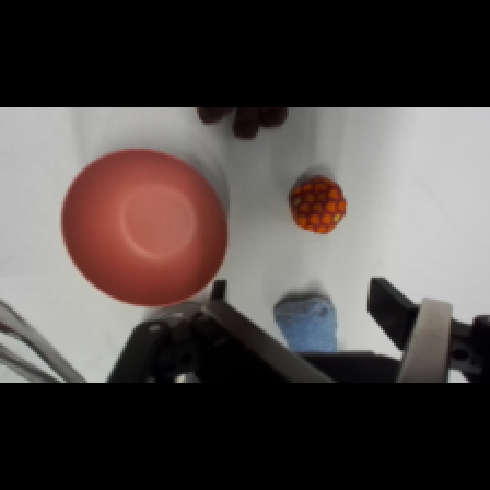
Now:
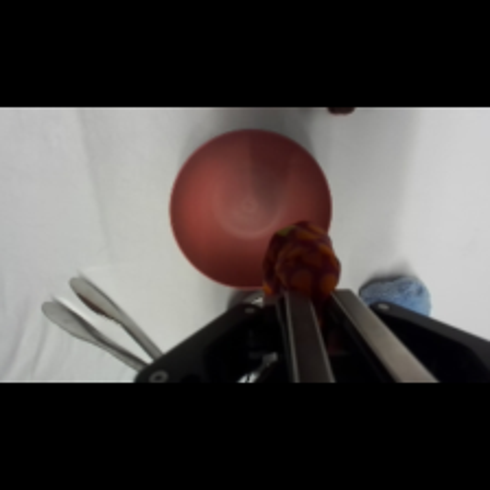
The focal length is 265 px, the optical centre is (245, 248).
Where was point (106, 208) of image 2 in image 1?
[6, 218]
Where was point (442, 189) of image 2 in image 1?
[347, 214]
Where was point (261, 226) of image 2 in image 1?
[173, 242]
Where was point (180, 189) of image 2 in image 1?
[74, 203]
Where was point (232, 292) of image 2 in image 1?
[147, 307]
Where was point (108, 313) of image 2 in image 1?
[8, 326]
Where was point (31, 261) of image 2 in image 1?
out of view
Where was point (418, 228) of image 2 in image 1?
[327, 250]
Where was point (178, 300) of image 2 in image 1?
[89, 315]
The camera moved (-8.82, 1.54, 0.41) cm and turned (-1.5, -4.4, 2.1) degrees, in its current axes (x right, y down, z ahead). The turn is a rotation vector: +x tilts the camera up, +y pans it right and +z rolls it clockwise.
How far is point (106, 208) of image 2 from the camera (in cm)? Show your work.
Same point in image 1: (6, 218)
Lens distortion: small
With the camera's turn undone = (6, 218) rotated by (1.5, 4.4, -2.1) degrees = (39, 221)
Parallax in x = 39 − 106 = -67 px
Pixels from centre = 39 − 245 = -206 px
Depth = (focal length × move right − pixels from centre × move ahead) ÷ parallax = (265 × (-8.82) − (-206) × 0.41) ÷ (-67) = (-2337.3 − (-84.46)) ÷ (-67) = -2252.84 ÷ (-67) = 33.6 cm
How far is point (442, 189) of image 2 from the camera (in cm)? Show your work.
Same point in image 1: (347, 214)
Lens distortion: small
With the camera's turn undone = (347, 214) rotated by (1.5, 4.4, -2.1) degrees = (370, 201)
Parallax in x = 370 − 442 = -72 px
Pixels from centre = 370 − 245 = 125 px
Depth = (focal length × move right − pixels from centre × move ahead) ÷ parallax = (265 × (-8.82) − 125 × 0.41) ÷ (-72) = (-2337.3 − 51.25) ÷ (-72) = -2388.55 ÷ (-72) = 33.2 cm
